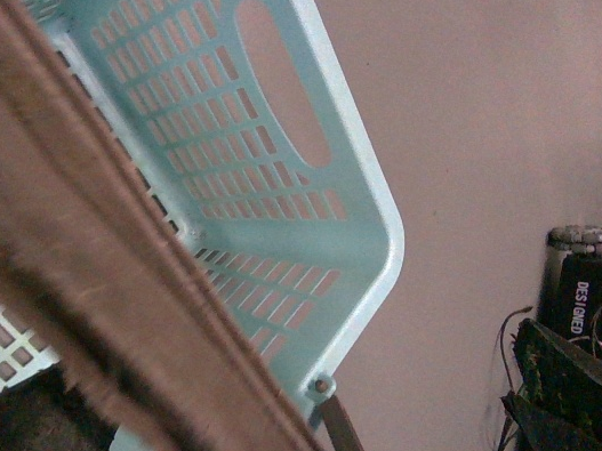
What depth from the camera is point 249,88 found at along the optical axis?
0.935 feet

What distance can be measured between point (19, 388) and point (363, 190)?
0.249 metres

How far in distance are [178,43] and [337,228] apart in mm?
161

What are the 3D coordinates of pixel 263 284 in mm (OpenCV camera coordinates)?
(-28, 44, 339)

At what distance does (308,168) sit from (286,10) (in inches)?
3.89

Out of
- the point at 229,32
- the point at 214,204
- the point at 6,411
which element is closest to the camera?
the point at 6,411

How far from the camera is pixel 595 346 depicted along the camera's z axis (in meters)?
0.978

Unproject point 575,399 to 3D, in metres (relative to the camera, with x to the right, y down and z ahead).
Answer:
(0.050, 0.031, 0.083)

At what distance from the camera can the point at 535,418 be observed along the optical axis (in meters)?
0.094

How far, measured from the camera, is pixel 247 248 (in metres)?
0.377

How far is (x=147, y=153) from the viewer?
37.8 centimetres

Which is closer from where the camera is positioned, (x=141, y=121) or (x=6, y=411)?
(x=6, y=411)

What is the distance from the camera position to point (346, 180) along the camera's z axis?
0.302m

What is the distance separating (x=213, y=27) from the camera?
0.890ft

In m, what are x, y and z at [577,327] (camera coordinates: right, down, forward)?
(0.605, 0.223, 1.013)

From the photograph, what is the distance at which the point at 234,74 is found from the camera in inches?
11.17

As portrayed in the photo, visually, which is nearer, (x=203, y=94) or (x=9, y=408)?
(x=9, y=408)

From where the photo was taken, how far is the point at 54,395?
0.242ft

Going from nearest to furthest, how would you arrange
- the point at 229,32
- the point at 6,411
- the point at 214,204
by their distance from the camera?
the point at 6,411 → the point at 229,32 → the point at 214,204

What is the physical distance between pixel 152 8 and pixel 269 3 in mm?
81

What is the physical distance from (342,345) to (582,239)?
101.2cm

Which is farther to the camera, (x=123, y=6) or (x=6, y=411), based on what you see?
(x=123, y=6)

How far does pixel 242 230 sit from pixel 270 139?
0.099 m
